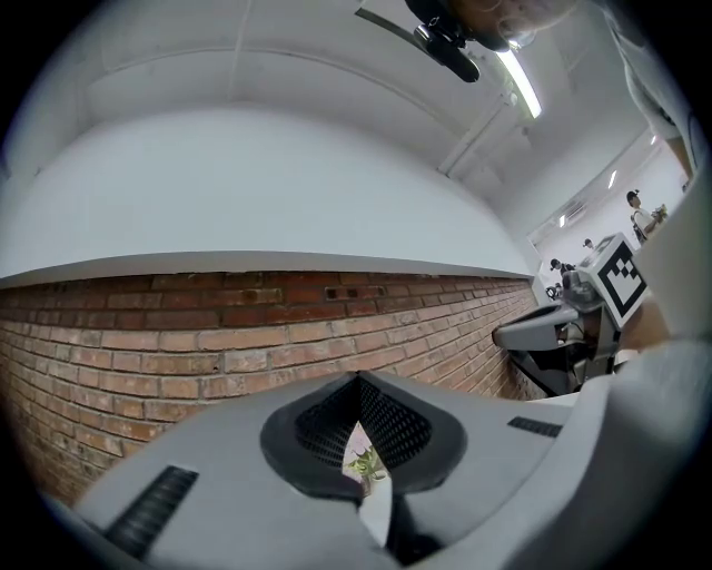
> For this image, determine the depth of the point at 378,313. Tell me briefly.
It's 59.1 centimeters away.
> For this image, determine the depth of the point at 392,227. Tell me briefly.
It's 62.4 centimeters away.
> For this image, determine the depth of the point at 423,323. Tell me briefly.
It's 65.3 centimeters away.
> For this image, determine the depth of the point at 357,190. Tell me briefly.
It's 65.7 centimeters away.
